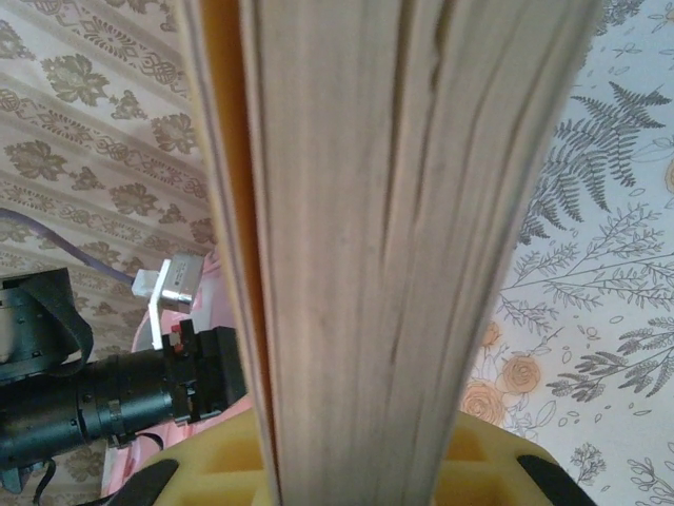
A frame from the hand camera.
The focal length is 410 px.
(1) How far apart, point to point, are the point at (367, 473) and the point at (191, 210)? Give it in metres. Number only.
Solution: 0.700
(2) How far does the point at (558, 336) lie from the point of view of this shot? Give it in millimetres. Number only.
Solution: 287
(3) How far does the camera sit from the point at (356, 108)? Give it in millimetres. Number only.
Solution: 45
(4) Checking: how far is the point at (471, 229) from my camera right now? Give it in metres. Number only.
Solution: 0.050
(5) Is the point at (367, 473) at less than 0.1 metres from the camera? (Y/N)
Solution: Y
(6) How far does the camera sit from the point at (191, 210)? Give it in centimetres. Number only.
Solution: 70.1
